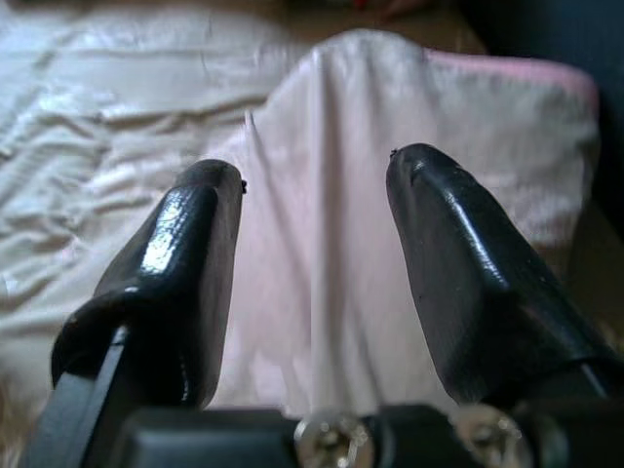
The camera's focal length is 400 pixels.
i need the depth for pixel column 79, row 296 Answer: 11.3 inches
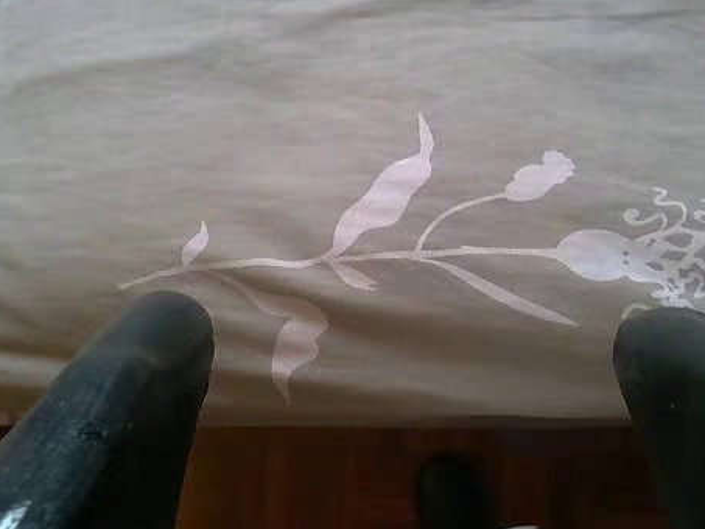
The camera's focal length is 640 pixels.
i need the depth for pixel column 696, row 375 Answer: 3.0 inches
